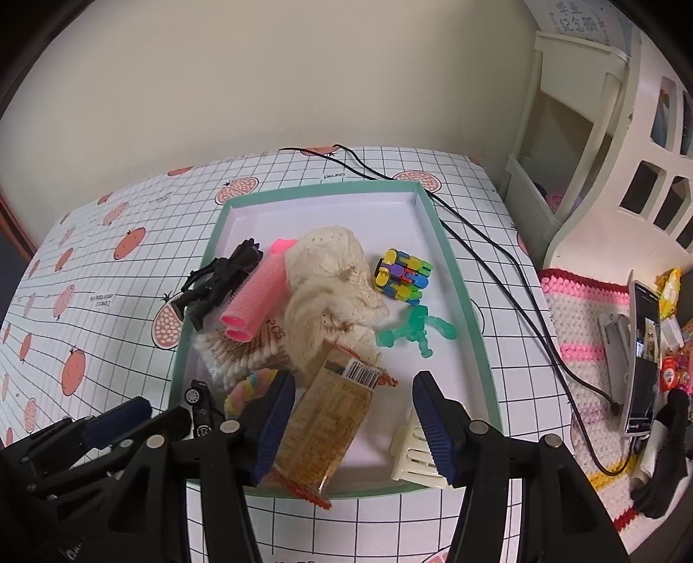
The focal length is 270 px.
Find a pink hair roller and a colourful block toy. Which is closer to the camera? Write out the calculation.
Pink hair roller: at (244, 315), depth ≈ 15.3 cm
Colourful block toy: at (403, 274), depth ≈ 20.0 cm
Comparison: 15.3 < 20.0
Closer to the camera: pink hair roller
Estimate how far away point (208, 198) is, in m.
0.34
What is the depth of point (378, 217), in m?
0.29
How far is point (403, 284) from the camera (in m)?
0.21
